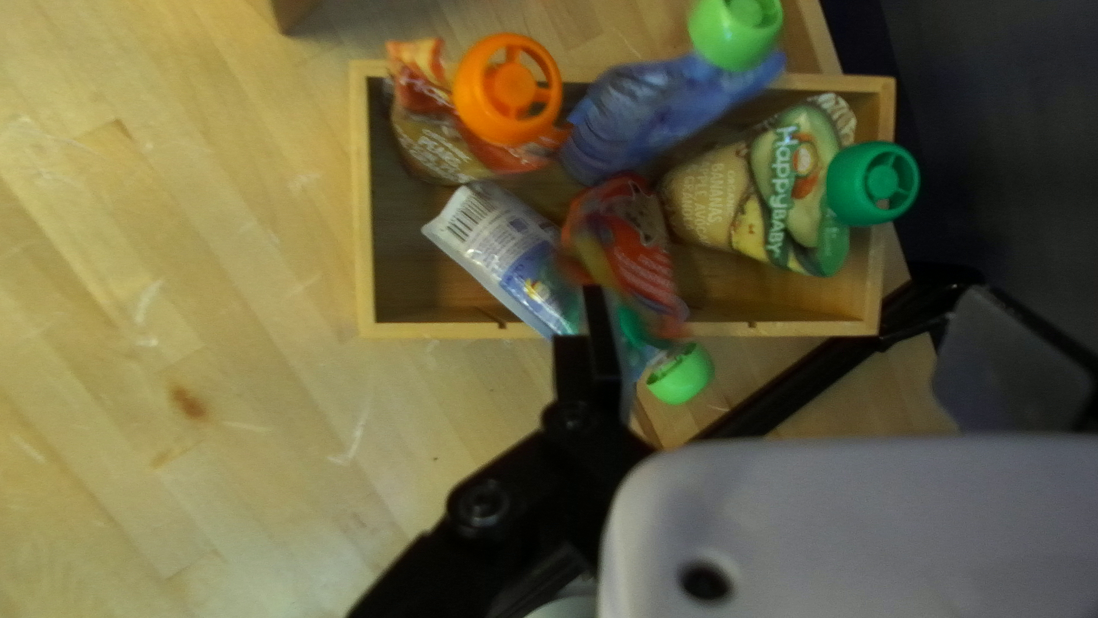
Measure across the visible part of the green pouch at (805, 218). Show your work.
Real size: about 7.7 cm
Endpoints: (756, 125), (834, 273)
Size in the image = sqrt((834 - 756)^2 + (273 - 125)^2) = 167 px
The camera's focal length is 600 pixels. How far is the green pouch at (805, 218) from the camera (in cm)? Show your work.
Distance from the camera = focal length * real size / size in the image = 600 * 7.7 / 167 = 27.7 cm
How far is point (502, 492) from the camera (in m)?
0.10
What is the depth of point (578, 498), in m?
0.10
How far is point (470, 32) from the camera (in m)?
0.33
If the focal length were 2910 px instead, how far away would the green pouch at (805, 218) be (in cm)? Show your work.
Distance from the camera = focal length * real size / size in the image = 2910 * 7.7 / 167 = 134.2 cm
